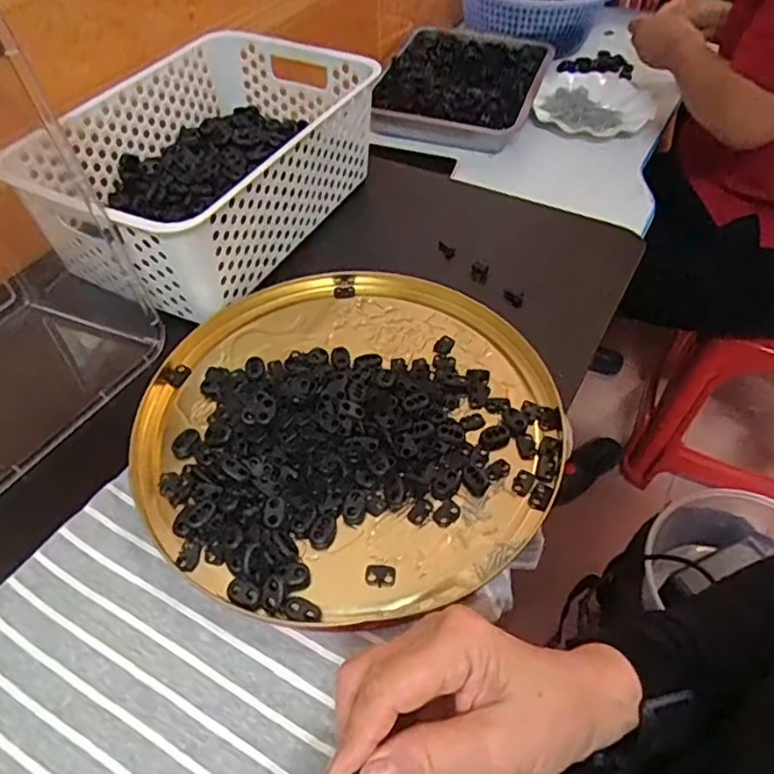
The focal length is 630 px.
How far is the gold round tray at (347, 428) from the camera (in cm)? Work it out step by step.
Opposite edges: (128, 449), (566, 449)
Physical span ≈ 31.3 cm
Span in pixels = 566 - 128 = 438 px
Depth = focal length × physical span / span in pixels = 630 × 31.3 / 438 = 45.0 cm
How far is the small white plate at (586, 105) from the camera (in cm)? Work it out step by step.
Opposite edges: (533, 102), (656, 109)
Physical span ≈ 18.9 cm
Span in pixels = √((656 - 533)² + (109 - 102)²) = 123 px
Depth = focal length × physical span / span in pixels = 630 × 18.9 / 123 = 96.8 cm
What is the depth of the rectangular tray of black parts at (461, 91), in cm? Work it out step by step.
Opposite edges: (382, 75), (533, 101)
Physical span ≈ 23.9 cm
Span in pixels = √((533 - 382)² + (101 - 75)²) = 153 px
Depth = focal length × physical span / span in pixels = 630 × 23.9 / 153 = 98.4 cm
